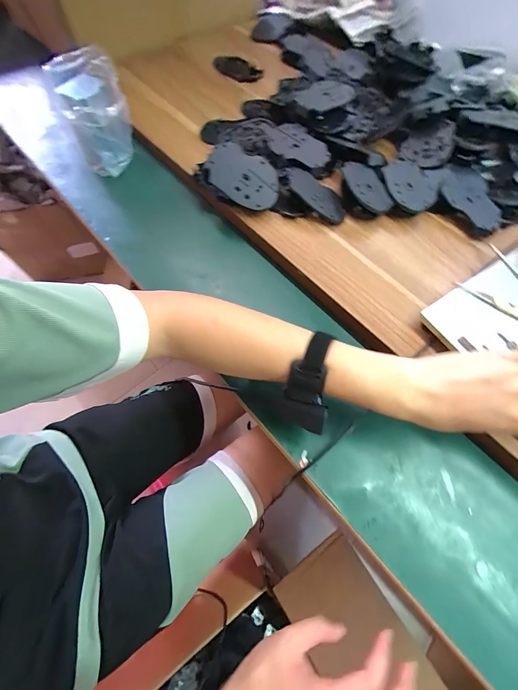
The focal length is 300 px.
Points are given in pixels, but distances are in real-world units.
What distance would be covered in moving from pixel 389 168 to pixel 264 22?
634 mm

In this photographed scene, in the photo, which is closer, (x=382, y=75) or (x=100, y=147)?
(x=100, y=147)

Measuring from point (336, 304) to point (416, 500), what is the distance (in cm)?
25.5

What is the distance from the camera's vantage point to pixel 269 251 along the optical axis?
44.3cm

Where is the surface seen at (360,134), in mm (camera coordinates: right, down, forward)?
(191, -397, 556)

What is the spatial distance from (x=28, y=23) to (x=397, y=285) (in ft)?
2.779

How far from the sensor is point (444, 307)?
1.232 ft

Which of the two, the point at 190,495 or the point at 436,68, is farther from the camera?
the point at 436,68

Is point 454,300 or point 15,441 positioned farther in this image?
point 15,441

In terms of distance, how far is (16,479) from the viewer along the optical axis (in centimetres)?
41.9

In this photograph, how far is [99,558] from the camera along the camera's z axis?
0.391 m

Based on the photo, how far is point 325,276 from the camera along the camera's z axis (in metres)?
0.417

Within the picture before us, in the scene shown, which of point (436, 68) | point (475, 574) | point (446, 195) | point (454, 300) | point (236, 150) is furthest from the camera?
point (436, 68)

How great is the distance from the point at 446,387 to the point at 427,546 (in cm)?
18.5

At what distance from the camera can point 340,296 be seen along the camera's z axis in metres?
0.411

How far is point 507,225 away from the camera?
48.1 centimetres

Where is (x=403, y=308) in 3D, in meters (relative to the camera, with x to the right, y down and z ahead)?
(0.193, -0.049, 0.397)

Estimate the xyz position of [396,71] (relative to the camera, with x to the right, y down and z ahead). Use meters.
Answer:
(0.312, -0.622, 0.672)

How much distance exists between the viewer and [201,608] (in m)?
0.589

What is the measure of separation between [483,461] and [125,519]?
19.16 inches

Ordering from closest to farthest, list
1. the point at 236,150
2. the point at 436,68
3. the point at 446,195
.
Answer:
the point at 236,150 < the point at 446,195 < the point at 436,68

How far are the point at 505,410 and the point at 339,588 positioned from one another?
1.786ft

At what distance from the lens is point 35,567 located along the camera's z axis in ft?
1.167
